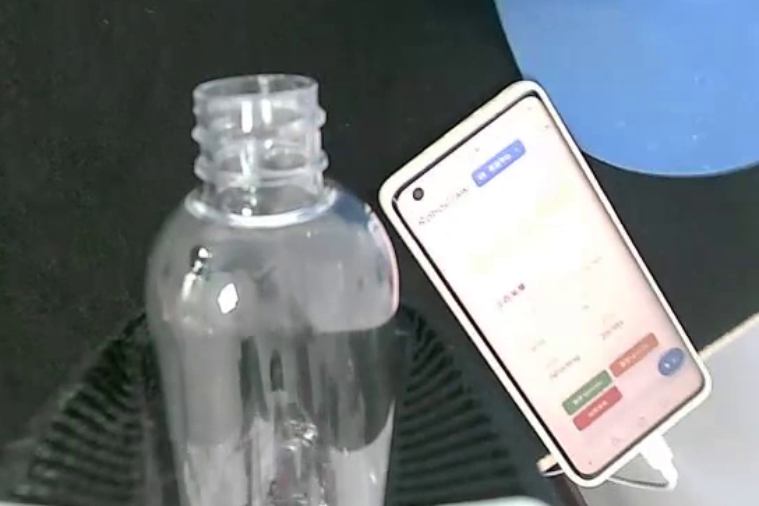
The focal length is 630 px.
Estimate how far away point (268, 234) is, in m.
0.110
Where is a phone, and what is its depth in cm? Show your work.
Location: (543, 289)
Edge pixels: (486, 359), (638, 253)
Size in the image = sqrt((638 - 486)**2 + (359 - 253)**2) = 185 px
Actual size ~ 7.5 cm
Distance from the camera = focal length * actual size / size in the image = 630 * 7.5 / 185 = 25.5 cm
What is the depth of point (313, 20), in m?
0.227
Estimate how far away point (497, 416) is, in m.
0.098
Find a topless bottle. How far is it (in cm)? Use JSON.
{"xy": [271, 303], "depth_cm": 11.0}
